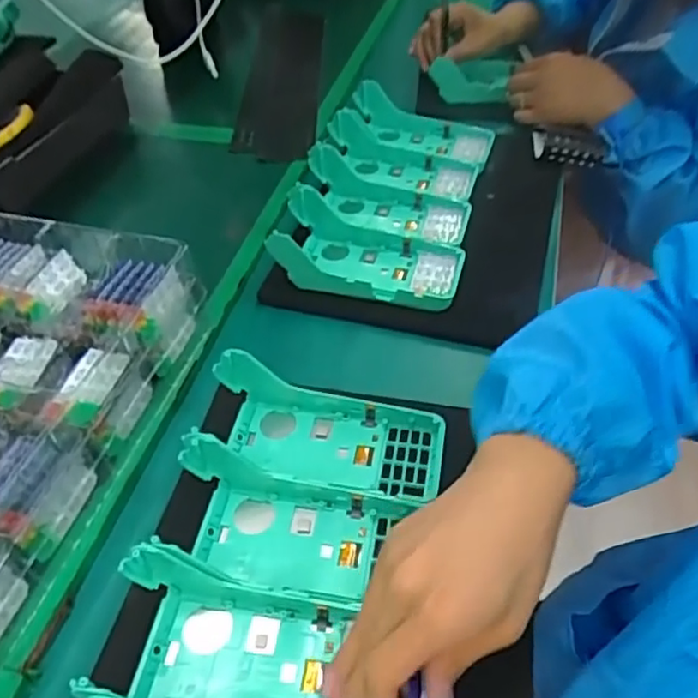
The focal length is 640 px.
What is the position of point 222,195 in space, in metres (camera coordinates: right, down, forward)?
(-0.151, -0.184, 0.760)

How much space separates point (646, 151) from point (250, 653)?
2.147 ft

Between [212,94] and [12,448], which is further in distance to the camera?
[212,94]

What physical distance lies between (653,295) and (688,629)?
0.20m

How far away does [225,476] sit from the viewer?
0.44 m

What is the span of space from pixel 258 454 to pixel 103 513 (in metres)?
0.11

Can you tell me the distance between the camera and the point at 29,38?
1.08 metres

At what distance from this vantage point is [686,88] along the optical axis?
702 mm

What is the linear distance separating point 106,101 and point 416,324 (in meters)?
0.49

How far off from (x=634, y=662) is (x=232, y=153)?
0.65m

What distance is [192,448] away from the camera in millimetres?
412

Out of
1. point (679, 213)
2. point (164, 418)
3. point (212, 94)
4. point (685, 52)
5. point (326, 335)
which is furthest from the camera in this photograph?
point (212, 94)

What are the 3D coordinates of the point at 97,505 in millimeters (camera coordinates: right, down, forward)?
(-173, 108, 438)

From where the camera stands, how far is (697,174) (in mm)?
705

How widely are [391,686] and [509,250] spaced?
16.50 inches

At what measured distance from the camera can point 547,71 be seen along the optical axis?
742 mm

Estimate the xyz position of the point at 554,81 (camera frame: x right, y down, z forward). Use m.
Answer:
(0.242, -0.315, 0.751)

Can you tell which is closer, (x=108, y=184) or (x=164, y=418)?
(x=164, y=418)

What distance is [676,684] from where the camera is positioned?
322mm

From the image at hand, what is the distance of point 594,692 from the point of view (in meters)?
0.37

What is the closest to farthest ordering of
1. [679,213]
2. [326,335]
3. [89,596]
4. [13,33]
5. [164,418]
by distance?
[89,596]
[164,418]
[326,335]
[679,213]
[13,33]

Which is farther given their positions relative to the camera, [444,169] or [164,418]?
[444,169]

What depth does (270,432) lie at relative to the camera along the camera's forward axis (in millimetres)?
482
